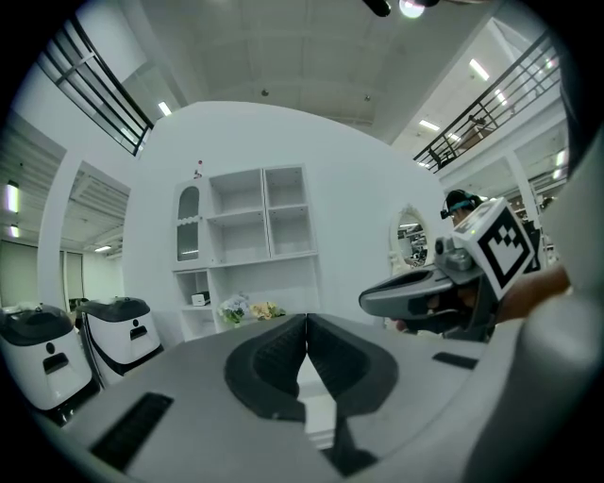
What is the distance between the camera and the surface at (327,231)? In meters, please.

Seen from the camera, the surface at (327,231) lies at a depth of 1.13 meters.

Which of these two is further from the camera: the surface at (265,289), the surface at (219,124)?

Of the surface at (265,289) and the surface at (219,124), the camera is farther from the surface at (219,124).

How far does the camera sit from the surface at (337,183)? In meters, please.

The z-distance from the camera to the surface at (337,183) is 1.21 meters.

Depth to the surface at (427,173), please. In meters, please.

From the lens, the surface at (427,173) is about 1.38 meters away.

What is the depth value of the surface at (419,199)? In meters, please.

The surface at (419,199) lies at roughly 1.27 meters from the camera.

Tell me how far into the scene the surface at (207,141) sits, measured from the camera. In meters, please.

The surface at (207,141) lies at roughly 1.20 meters from the camera.

I'm wondering how far the surface at (327,231) is from the surface at (427,173). In meters, please.

The real-world distance between the surface at (427,173) and the surface at (327,231) is approximately 1.64 meters.

